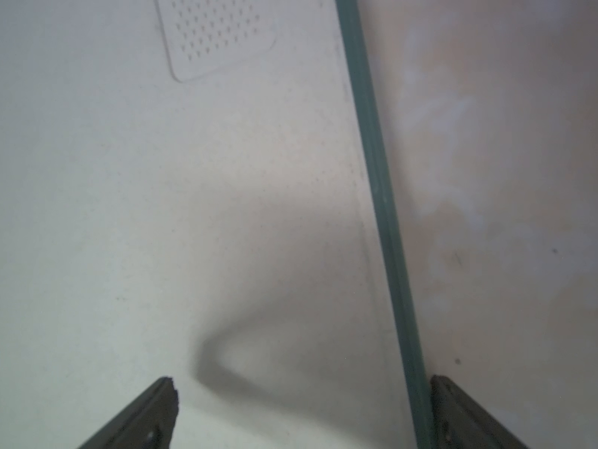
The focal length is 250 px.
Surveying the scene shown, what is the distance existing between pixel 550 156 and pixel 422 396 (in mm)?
89

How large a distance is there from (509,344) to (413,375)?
34 millimetres

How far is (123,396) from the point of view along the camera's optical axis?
0.375 ft

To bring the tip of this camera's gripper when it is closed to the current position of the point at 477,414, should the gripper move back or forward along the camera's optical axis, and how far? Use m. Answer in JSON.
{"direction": "back", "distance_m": 0.024}

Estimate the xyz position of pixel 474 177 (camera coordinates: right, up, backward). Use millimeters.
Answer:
(61, 15, -86)

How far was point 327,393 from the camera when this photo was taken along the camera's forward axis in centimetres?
9.8

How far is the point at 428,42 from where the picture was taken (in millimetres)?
86

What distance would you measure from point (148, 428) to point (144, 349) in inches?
1.66

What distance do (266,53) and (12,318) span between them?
0.166 metres

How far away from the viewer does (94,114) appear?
11.0 cm

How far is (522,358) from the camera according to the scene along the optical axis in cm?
8.4

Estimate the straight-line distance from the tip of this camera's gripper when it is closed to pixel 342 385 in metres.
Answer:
0.015

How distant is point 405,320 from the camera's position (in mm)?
91

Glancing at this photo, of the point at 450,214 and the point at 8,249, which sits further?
the point at 8,249

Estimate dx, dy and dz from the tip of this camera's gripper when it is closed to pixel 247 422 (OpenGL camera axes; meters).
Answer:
(-0.025, -0.025, -0.011)

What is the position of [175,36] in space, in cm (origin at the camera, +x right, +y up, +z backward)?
(-4.8, 6.8, -10.1)

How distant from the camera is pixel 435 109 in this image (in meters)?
0.087

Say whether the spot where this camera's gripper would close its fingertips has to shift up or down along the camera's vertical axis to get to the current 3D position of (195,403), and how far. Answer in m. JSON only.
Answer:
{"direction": "down", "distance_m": 0.020}

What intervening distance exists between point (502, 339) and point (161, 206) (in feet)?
0.451

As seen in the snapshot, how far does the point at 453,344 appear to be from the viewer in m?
0.088

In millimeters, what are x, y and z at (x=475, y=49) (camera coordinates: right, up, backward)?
(60, 55, -85)

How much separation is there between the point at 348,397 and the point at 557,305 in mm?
79

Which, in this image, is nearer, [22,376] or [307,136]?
[307,136]

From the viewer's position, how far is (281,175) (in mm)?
96

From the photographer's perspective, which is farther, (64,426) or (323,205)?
(64,426)
